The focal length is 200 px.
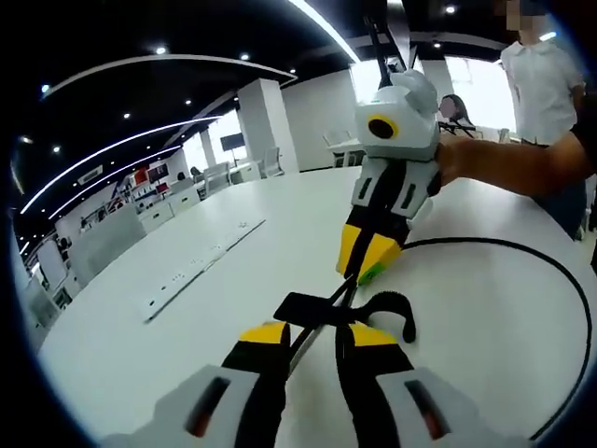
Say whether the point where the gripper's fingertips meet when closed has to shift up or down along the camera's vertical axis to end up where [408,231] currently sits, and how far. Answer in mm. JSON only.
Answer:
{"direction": "up", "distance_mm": 49}

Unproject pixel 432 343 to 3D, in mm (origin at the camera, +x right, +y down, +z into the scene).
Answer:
(85, 82, 104)

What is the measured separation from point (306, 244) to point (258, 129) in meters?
4.385

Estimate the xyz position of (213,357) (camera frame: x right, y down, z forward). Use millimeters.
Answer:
(-87, 112, 129)

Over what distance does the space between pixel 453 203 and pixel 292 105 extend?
5.399 meters

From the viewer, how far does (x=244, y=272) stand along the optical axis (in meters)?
0.244

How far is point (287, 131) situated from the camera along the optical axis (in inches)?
165.98

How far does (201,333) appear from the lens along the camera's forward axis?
15.6 centimetres

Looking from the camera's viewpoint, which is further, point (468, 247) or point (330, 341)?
point (468, 247)

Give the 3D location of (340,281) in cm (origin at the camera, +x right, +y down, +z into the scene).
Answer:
(2.8, 5.2, 19.2)

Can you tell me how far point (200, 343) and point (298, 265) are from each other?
14.4 centimetres

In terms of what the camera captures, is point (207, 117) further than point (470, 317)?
Yes

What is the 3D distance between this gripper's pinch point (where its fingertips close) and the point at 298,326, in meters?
0.042

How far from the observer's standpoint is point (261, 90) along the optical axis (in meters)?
3.349

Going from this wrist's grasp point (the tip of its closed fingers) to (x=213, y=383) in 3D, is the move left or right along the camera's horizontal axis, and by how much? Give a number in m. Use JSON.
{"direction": "left", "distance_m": 0.032}

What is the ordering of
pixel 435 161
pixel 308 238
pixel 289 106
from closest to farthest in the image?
1. pixel 435 161
2. pixel 308 238
3. pixel 289 106

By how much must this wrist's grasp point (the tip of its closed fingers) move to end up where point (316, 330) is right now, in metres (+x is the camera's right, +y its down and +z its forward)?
(0.006, 0.031, 0.020)

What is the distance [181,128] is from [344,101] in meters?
5.102

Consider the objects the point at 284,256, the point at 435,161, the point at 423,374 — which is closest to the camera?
the point at 423,374

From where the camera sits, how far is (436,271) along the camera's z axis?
16.6 cm

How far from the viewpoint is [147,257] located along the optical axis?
1.262 feet

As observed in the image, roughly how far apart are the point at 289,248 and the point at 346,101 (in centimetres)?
487.6

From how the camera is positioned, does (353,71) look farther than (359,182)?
Yes

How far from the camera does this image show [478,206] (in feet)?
0.808

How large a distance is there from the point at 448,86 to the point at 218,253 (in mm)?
5025

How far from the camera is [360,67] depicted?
10.920 ft

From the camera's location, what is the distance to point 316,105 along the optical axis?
4277 mm
